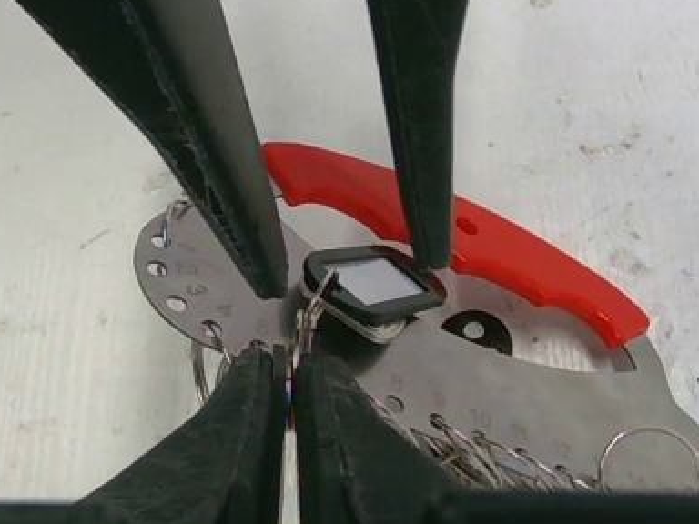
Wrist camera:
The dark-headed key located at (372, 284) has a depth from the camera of 17 centimeters.
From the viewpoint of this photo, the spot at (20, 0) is 9 centimeters away.
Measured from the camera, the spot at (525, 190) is 25 centimeters away.
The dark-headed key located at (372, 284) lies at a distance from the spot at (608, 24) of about 15 centimeters.
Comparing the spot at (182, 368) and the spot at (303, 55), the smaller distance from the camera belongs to the spot at (182, 368).
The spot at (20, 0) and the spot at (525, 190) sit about 18 centimeters from each other.
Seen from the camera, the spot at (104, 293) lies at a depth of 26 centimeters.
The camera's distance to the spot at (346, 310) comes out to 16 centimeters.
